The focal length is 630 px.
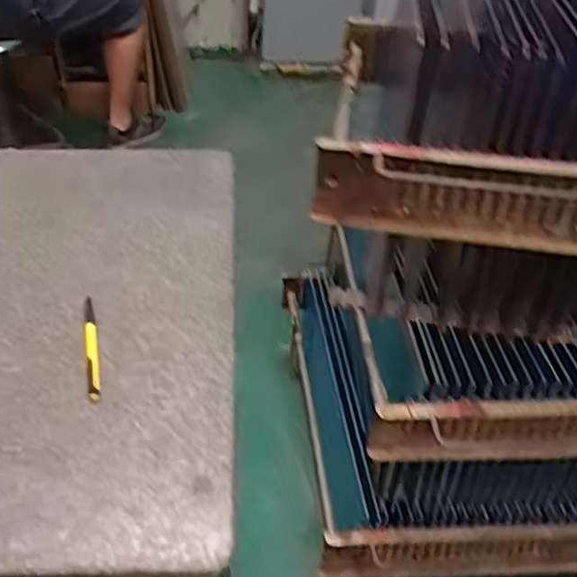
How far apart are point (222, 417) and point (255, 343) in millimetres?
774

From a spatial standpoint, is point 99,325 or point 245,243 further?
point 245,243

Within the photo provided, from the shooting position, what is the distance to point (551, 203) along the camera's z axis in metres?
0.560

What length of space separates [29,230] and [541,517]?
726mm

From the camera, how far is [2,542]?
46.0 cm

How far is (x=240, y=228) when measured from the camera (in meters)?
1.751

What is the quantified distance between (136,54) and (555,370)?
1564 mm

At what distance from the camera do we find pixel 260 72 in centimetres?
238.7

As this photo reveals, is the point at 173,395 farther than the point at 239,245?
No

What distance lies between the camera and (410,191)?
567 millimetres

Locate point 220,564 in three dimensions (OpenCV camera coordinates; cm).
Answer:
(-5.0, 19.9, 46.6)

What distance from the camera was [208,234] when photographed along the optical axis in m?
0.765

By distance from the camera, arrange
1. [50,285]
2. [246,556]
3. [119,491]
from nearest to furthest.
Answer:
[119,491], [50,285], [246,556]

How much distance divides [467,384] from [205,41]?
2.258 metres

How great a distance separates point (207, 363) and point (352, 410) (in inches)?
14.54

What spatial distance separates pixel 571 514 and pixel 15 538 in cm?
65.7

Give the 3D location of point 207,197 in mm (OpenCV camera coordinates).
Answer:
(-107, -120, 819)

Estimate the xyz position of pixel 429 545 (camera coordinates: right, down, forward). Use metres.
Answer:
(0.175, 0.321, 0.819)

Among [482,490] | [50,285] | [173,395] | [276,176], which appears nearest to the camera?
[173,395]

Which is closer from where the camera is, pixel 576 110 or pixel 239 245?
pixel 576 110

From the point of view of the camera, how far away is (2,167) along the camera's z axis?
2.719 feet

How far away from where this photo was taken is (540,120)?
1.756ft

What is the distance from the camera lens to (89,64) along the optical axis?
6.300ft
